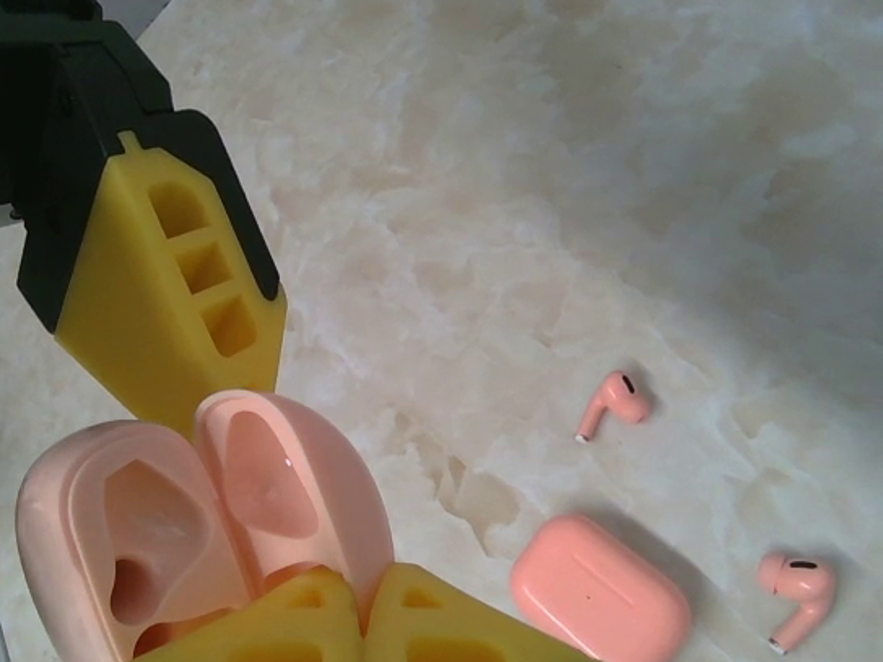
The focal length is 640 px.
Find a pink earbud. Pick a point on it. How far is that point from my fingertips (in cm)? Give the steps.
Where the fingertips would meet: at (367, 603), depth ≈ 9.3 cm
Pink earbud: at (805, 581), depth ≈ 20.3 cm
Ahead = object depth - fingertip depth = 20.3 - 9.3 = 11.0 cm
Right of the fingertips ≈ 14.1 cm
Down from the fingertips ≈ 3.5 cm
Distance = √(ahead² + right² + down²) = √(11.0² + 14.1² + 3.5²) = 18.2 cm
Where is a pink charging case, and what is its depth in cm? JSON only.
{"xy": [584, 589], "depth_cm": 22.7}
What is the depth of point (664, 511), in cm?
24.2
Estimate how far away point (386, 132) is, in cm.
38.0
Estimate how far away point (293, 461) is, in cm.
8.7
